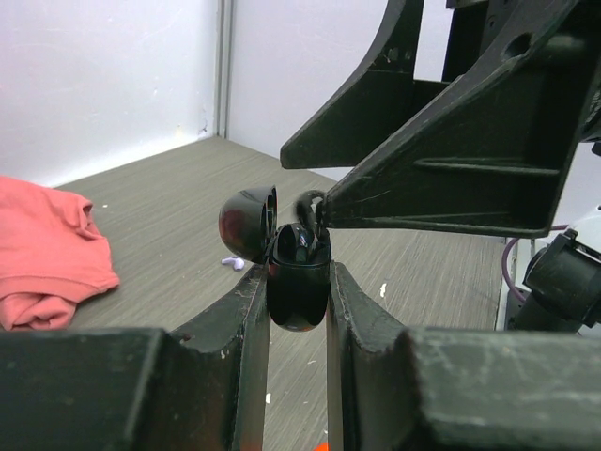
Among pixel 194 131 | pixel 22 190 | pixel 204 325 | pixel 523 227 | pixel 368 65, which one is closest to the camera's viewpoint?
pixel 204 325

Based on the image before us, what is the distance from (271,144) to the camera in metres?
0.915

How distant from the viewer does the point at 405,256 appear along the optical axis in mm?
601

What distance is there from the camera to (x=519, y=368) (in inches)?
1.27

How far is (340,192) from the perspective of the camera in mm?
126

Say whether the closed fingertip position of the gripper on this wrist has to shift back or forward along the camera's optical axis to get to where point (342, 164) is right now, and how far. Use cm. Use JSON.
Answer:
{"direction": "forward", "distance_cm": 6.4}

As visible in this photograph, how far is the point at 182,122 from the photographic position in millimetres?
857

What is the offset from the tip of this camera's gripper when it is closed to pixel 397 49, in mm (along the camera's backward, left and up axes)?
(-45, -54, 112)

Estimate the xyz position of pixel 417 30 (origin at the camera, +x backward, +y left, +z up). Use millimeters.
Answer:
(-195, -62, 105)

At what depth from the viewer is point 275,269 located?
112mm

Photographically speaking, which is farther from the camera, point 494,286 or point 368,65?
point 494,286

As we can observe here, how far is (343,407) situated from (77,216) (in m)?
0.509

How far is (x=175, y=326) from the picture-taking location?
41.2 centimetres

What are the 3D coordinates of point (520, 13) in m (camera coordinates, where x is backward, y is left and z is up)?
(-0.116, -0.070, 0.068)

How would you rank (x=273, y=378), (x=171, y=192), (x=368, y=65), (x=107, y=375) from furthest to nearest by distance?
(x=171, y=192) → (x=273, y=378) → (x=368, y=65) → (x=107, y=375)

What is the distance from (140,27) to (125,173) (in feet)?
0.893

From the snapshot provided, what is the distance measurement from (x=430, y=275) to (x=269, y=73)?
1.889ft

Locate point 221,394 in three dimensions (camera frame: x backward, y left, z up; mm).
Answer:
(-56, 12, -25)

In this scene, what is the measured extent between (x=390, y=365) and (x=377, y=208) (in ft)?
0.297

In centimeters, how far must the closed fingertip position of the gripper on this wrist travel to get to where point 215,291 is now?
34.1

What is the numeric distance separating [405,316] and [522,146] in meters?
0.387

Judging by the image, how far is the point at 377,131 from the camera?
0.209 meters

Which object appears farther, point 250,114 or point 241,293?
point 250,114

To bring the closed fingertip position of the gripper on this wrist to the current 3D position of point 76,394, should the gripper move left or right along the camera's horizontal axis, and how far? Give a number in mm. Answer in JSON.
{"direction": "left", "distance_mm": 17}

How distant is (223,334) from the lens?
0.076 metres

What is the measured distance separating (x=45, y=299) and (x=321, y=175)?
0.576 m
